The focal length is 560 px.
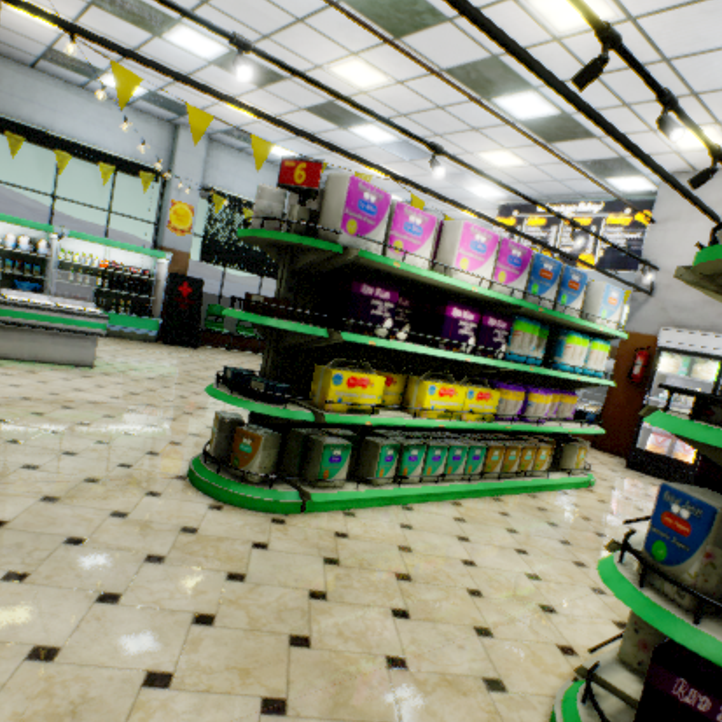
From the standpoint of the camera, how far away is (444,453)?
5.01 meters

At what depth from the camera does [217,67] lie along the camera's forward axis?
9571 mm

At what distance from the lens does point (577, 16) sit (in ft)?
19.7

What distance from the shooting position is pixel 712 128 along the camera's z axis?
25.3ft

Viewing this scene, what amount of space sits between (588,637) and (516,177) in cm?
1051

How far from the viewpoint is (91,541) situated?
120 inches

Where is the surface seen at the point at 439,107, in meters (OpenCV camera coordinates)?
(1.28, -4.00, 9.13)

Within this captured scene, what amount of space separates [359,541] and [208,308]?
38.6 feet

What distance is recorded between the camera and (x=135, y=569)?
2827 millimetres

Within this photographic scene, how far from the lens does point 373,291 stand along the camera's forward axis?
4.15 meters

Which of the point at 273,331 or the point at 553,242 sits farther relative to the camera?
the point at 553,242

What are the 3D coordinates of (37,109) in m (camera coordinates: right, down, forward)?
(-6.45, -5.00, 11.93)

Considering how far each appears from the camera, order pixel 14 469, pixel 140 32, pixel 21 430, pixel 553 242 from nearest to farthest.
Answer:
pixel 14 469 < pixel 21 430 < pixel 140 32 < pixel 553 242

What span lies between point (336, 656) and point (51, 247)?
12.3 m

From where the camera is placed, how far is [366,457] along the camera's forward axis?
15.0ft

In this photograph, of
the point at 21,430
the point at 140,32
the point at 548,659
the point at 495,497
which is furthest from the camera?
the point at 140,32

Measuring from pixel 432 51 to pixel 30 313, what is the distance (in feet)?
20.7

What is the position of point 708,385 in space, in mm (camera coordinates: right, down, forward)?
(5482, 406, 8512)

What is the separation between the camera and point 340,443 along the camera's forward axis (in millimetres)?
4250

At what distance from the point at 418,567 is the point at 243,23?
753cm

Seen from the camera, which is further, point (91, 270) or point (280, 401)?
point (91, 270)

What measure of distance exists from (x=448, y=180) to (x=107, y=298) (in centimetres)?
825

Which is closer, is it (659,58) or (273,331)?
(273,331)
